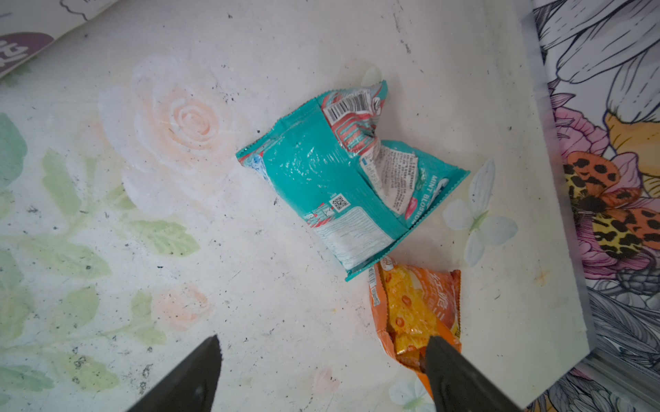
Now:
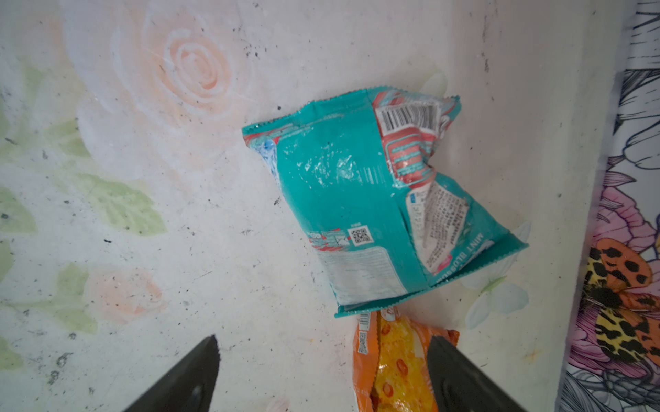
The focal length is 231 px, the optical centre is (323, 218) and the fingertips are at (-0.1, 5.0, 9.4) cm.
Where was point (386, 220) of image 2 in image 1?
[352, 184]
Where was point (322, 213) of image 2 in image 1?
[307, 195]
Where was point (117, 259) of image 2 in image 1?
[169, 279]
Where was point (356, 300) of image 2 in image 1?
[358, 261]
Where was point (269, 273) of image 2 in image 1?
[285, 261]
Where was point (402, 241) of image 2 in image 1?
[369, 196]
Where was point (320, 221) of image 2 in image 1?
[308, 203]
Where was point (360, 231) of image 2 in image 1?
[338, 199]
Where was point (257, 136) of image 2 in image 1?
[247, 156]
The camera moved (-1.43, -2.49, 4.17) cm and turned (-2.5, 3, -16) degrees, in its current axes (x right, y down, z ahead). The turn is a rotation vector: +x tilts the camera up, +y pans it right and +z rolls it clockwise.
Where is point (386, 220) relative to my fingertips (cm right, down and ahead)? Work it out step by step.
Match in image 1: (352, 184)
Lens distortion: small, but non-square pixels can throw off triangulation
Estimated depth ≈ 12.2 cm
Right of the camera = (x − centre x) × depth ÷ focal length = (386 − 323) × 12.2 ÷ 231 = 3.3 cm
Down from the camera = (y − centre y) × depth ÷ focal length = (220 − 218) × 12.2 ÷ 231 = 0.1 cm
Offset = (right, down, depth) − fingertips = (3.3, 0.1, 12.2) − (-0.1, 5.0, 9.4) = (3.4, -4.9, 2.8) cm
Between the fingers? no
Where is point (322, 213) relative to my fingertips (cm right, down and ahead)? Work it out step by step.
Match in image 1: (307, 195)
Lens distortion: small
With the camera's turn undone = (307, 195) rotated by (2.5, -3, 16) degrees = (303, 180)
Parallax in y = 180 − 213 = -33 px
Pixels from centre = 180 − 218 = -38 px
Depth = (focal length × move down − pixels from centre × move ahead) ÷ parallax = (231 × (-2.49) − (-38) × 4.17) ÷ (-33) = (-575.19 − (-158.46)) ÷ (-33) = -416.73 ÷ (-33) = 12.6 cm
Right of the camera = (x − centre x) × depth ÷ focal length = (322 − 323) × 12.6 ÷ 231 = -0.1 cm
Down from the camera = (y − centre y) × depth ÷ focal length = (213 − 218) × 12.6 ÷ 231 = -0.3 cm
Offset = (right, down, depth) − fingertips = (-0.1, -0.3, 12.6) − (-0.1, 5.0, 9.4) = (0.0, -5.3, 3.2) cm
Between the fingers? no
